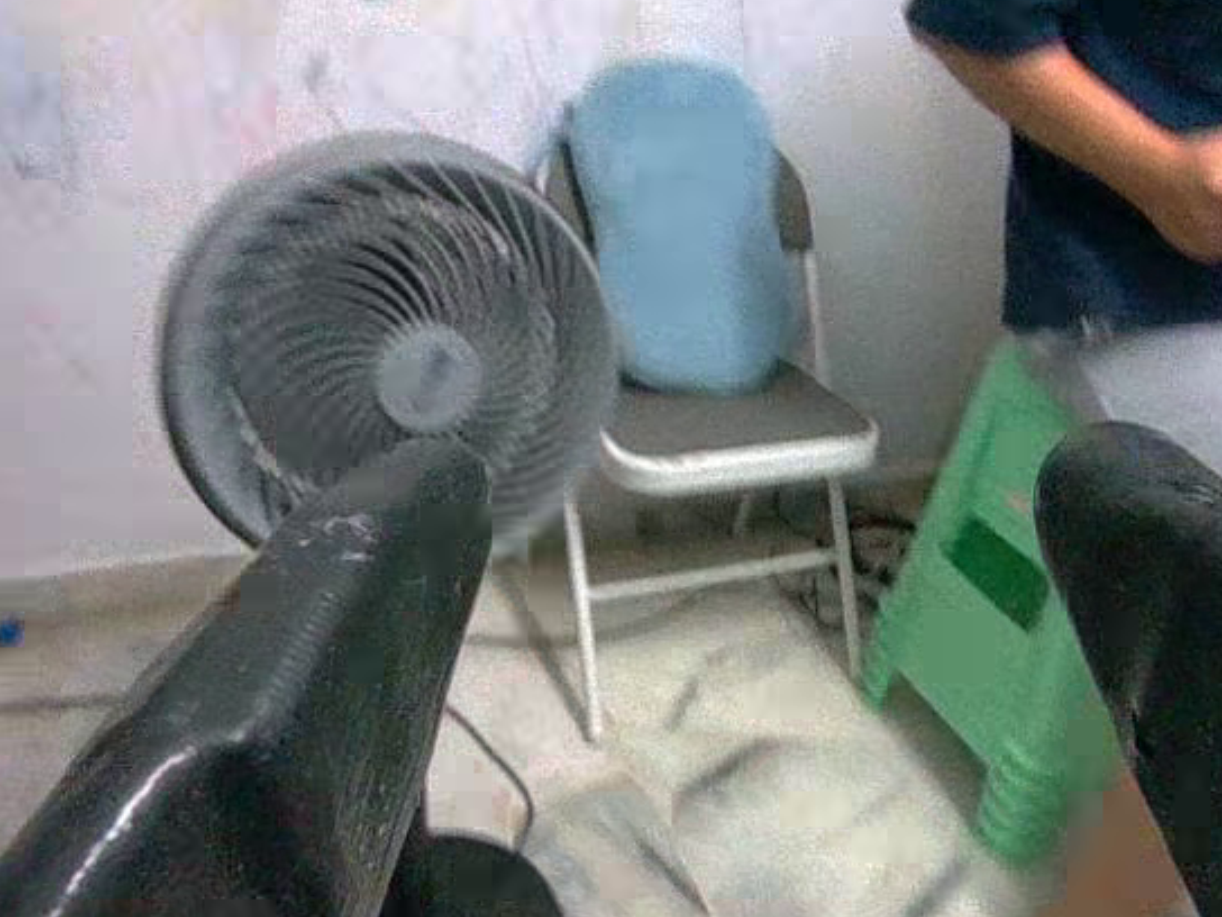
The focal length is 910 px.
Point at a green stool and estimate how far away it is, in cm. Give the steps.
Pixel: (973, 628)
Opposite edges: (952, 455), (1013, 861)
Span in pixels = √((1013 − 952)² + (861 − 455)²) = 411 px
Actual span ≈ 46.2 cm
Distance from the camera = focal length × actual span / span in pixels = 910 × 46.2 / 411 = 102.3 cm
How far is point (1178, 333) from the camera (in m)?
0.767
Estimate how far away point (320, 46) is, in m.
1.061
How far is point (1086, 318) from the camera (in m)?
0.809
